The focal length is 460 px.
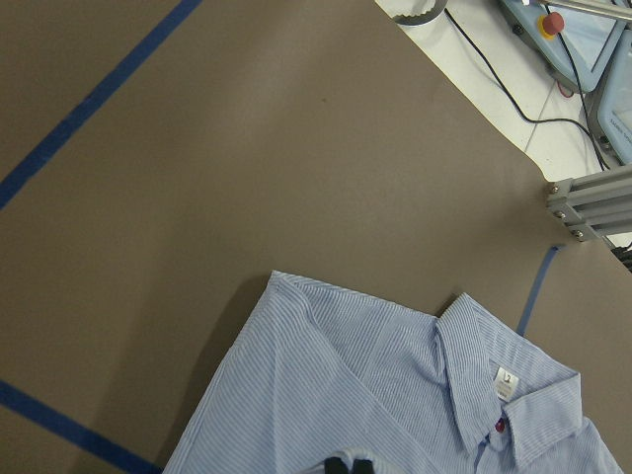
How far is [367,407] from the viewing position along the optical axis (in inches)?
13.38

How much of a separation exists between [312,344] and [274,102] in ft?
0.60

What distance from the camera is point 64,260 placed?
0.884 ft

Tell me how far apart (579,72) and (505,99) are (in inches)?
5.34

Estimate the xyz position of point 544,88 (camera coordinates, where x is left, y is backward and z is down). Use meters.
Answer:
(-0.336, -0.675, -0.223)

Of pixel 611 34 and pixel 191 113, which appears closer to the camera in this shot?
pixel 191 113

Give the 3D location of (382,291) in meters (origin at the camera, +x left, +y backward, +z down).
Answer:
(-0.053, -0.370, 0.042)

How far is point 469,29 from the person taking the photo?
2.031 ft

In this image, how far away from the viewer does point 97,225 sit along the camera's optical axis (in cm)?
28.0

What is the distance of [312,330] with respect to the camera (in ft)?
1.07

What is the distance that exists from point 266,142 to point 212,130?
4.0cm

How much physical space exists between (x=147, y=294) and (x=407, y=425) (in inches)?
8.65

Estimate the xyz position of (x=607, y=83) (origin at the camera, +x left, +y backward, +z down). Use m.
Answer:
(-0.446, -0.701, -0.240)

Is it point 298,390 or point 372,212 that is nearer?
point 298,390

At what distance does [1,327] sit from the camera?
25.1 cm

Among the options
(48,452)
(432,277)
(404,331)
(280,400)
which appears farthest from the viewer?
(432,277)

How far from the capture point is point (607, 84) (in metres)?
0.70

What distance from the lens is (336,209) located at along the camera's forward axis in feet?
1.18

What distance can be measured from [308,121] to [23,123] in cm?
19.1

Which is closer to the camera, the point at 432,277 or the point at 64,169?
the point at 64,169

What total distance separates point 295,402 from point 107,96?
0.777ft

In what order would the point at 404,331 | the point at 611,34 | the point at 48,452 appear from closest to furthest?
the point at 48,452 < the point at 404,331 < the point at 611,34

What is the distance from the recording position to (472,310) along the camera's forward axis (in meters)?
0.40
